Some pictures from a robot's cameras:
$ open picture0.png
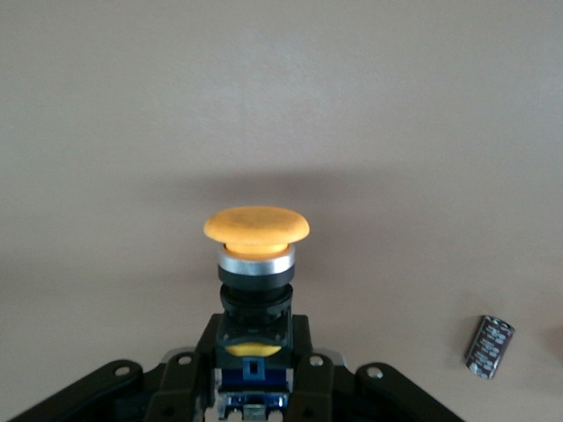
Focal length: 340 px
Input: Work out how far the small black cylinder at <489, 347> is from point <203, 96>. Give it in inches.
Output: 15.5 inches
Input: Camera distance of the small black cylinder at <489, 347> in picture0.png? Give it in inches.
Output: 14.2 inches
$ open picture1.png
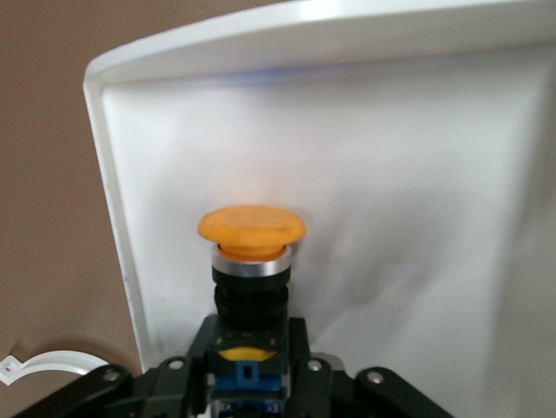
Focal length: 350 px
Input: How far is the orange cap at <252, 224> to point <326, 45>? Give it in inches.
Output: 2.6 inches
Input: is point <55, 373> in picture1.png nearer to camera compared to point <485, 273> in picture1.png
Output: no
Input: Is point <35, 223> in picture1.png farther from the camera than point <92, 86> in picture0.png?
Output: yes
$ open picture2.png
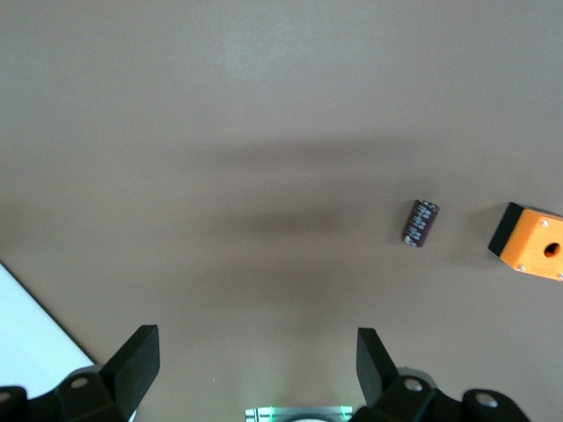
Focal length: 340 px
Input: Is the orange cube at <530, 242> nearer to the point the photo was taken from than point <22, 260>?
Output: yes
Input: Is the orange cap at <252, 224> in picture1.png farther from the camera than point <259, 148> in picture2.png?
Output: no
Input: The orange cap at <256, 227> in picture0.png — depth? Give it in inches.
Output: 5.3 inches
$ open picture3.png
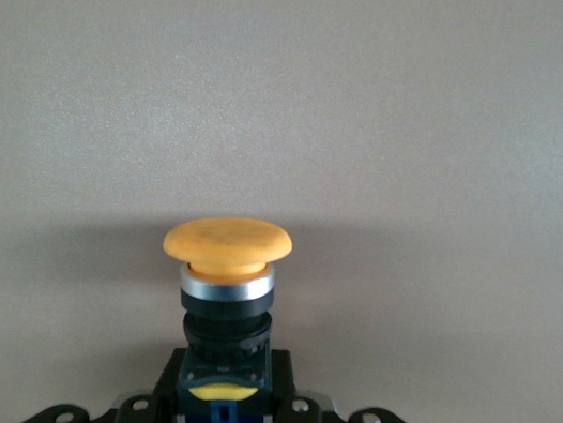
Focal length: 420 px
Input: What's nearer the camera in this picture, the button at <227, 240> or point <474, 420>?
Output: the button at <227, 240>
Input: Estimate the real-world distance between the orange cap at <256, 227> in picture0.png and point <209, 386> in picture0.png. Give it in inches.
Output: 2.4 inches
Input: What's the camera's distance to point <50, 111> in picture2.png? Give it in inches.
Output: 17.4 inches
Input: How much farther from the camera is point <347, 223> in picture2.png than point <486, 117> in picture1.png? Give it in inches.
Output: 14.0 inches
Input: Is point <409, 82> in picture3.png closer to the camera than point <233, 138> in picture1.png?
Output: no
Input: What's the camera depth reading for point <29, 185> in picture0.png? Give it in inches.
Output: 13.1 inches
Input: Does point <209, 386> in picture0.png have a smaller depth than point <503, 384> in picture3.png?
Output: yes
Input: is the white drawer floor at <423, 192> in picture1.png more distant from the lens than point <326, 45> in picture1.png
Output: yes
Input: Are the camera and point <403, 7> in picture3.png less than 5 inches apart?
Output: no
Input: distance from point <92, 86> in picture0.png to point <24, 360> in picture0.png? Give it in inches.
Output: 12.2 inches
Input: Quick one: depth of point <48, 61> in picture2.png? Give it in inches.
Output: 16.5 inches
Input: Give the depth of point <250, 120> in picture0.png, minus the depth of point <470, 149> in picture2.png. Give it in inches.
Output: -4.9 inches
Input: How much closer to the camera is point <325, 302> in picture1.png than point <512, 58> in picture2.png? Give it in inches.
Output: 9.7 inches
